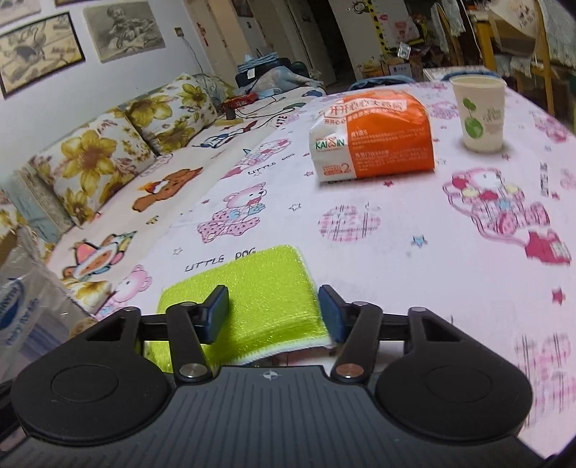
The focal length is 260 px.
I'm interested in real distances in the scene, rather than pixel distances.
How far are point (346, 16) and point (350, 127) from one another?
3380mm

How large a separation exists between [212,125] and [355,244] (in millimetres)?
1217

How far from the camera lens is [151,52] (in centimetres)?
118.9

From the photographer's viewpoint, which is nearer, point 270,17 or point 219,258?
point 219,258

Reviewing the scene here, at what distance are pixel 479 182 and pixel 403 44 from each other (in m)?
3.31

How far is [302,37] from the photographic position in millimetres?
2953

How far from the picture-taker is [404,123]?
199 mm

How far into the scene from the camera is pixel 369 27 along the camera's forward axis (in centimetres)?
235.4

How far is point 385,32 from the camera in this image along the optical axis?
2.31 meters

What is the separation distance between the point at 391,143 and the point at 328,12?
3.84m

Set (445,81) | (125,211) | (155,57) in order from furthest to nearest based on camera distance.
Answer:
1. (155,57)
2. (125,211)
3. (445,81)

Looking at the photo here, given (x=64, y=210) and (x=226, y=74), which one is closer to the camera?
(x=64, y=210)

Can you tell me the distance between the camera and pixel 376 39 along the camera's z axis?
7.927 ft

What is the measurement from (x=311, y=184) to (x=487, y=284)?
18.8 cm

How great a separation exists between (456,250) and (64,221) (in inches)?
40.35

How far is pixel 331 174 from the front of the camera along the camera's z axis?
24.2cm

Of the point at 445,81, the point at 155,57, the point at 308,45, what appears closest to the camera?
the point at 445,81

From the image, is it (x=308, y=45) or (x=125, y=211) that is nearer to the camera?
(x=125, y=211)

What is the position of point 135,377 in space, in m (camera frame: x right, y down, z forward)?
(-0.031, 0.033, 0.049)

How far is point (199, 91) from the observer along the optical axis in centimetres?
120.5

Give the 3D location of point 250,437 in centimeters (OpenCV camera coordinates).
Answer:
(-0.4, 3.6, 3.6)

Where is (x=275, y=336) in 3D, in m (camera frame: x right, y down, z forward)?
(0.001, 0.044, 0.107)

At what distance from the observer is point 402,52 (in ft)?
7.72
